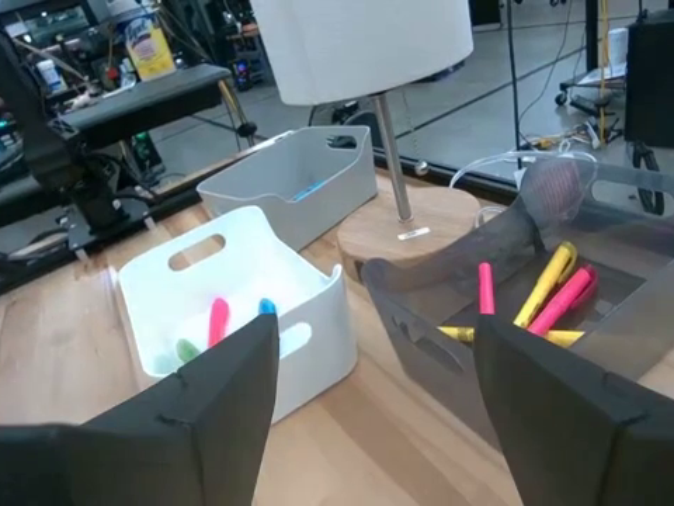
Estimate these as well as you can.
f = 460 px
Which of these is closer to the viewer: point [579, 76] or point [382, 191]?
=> Point [382, 191]
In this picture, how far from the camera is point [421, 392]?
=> 301mm
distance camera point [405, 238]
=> 411mm
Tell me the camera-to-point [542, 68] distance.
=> 3775mm
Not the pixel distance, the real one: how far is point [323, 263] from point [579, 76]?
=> 2984mm
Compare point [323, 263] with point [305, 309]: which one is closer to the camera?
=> Point [305, 309]
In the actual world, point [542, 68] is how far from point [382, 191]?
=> 3892mm
